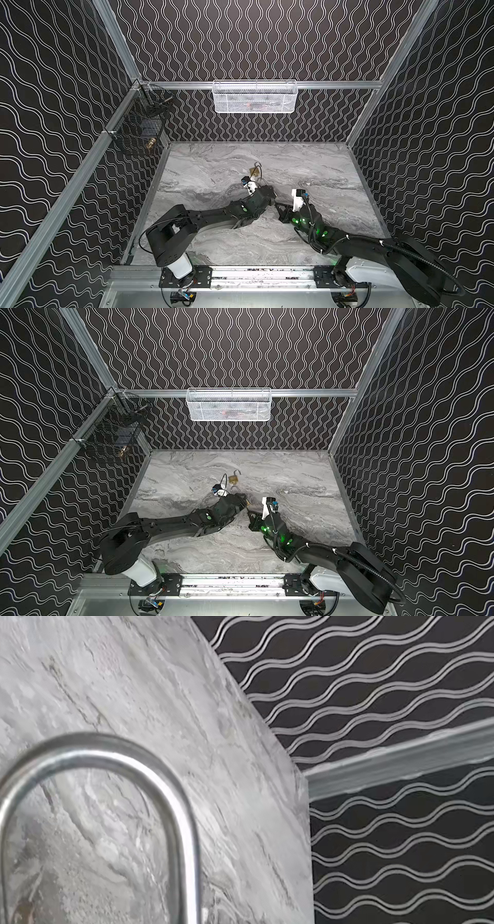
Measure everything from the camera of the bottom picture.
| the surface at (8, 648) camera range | 238 millimetres |
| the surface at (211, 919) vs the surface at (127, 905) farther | The surface at (211, 919) |
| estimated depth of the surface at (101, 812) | 280 millimetres |
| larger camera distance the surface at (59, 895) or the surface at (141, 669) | The surface at (141, 669) |
